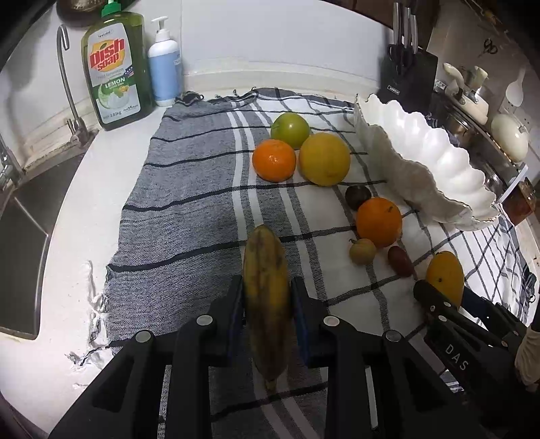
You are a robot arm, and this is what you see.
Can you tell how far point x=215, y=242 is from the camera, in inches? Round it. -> About 7 inches.
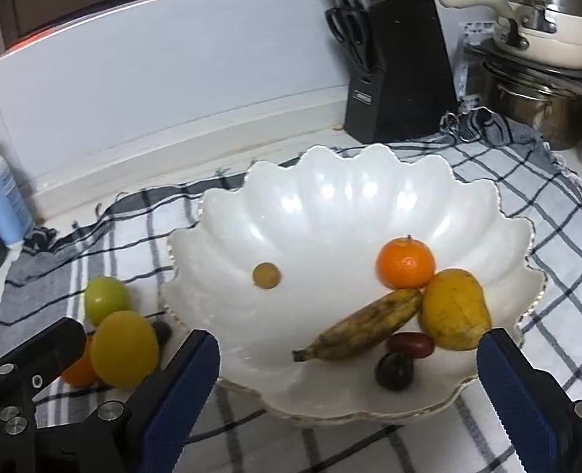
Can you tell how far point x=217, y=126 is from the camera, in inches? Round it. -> About 20 inches.
